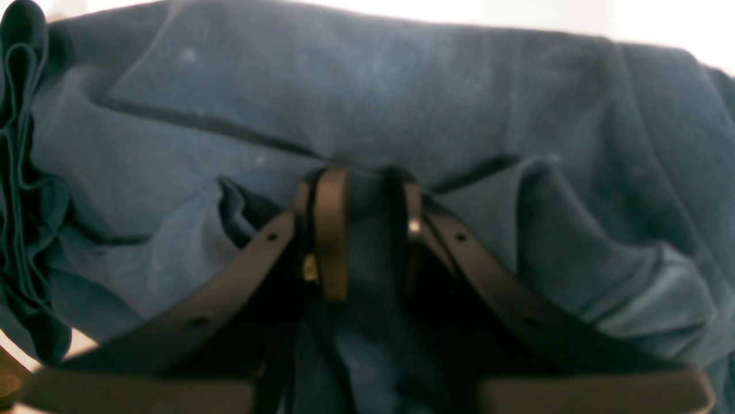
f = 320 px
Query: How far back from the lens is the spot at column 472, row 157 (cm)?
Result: 11.7 centimeters
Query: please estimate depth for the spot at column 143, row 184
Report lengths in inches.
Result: 5.3 inches
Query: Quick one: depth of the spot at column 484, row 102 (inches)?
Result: 4.5 inches
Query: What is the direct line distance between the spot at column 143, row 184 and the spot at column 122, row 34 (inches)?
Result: 2.7 inches
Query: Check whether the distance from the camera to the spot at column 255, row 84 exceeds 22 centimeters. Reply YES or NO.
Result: NO
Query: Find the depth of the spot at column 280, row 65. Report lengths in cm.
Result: 12.1 centimeters
